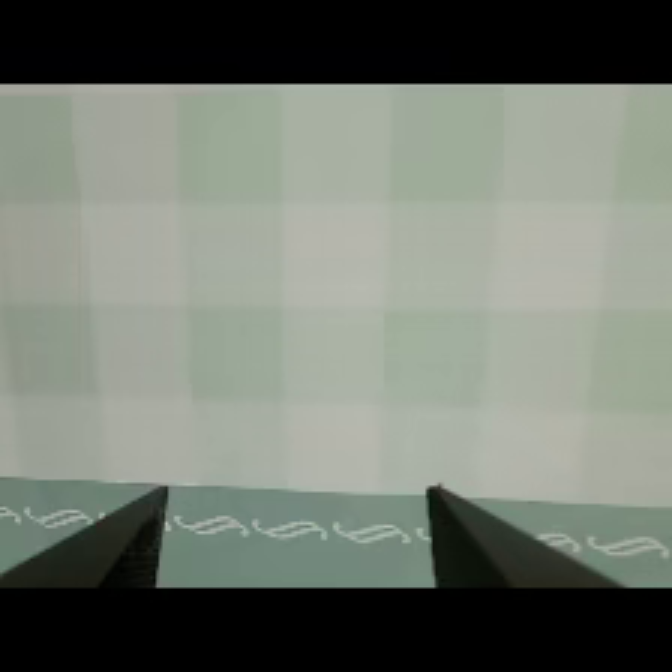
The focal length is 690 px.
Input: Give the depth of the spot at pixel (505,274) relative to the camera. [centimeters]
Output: About 26.4cm
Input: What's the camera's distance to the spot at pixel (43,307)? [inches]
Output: About 11.4in
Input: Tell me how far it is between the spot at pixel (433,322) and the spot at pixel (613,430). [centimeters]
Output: About 8.5cm
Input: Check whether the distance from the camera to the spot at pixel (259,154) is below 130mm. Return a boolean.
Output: False
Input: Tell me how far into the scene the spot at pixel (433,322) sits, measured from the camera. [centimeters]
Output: About 27.3cm
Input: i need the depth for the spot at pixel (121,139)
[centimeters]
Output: About 26.6cm
